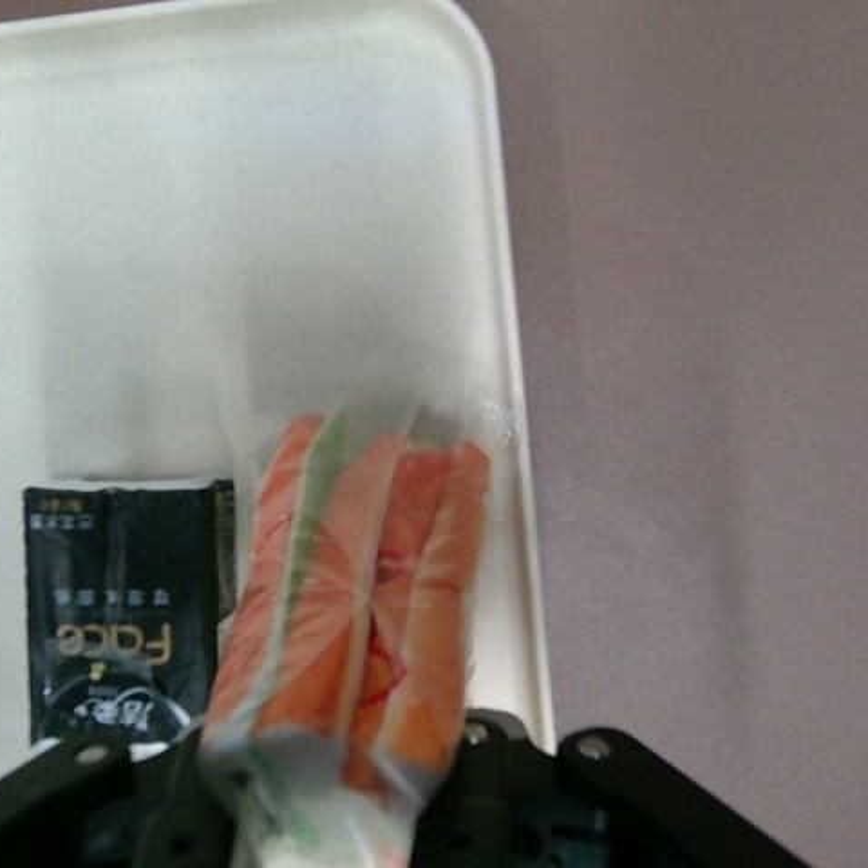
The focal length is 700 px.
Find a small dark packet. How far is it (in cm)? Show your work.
Location: (127, 568)
Edge pixels: (128, 491), (135, 743)
Size in pixels = √((135 - 128)² + (743 - 491)²) = 252 px
True size ≈ 6.7 cm
Depth = focal length × true size / size in pixels = 700 × 6.7 / 252 = 18.6 cm
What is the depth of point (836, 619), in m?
0.206
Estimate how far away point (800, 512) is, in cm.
20.6
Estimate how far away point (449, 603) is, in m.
0.140
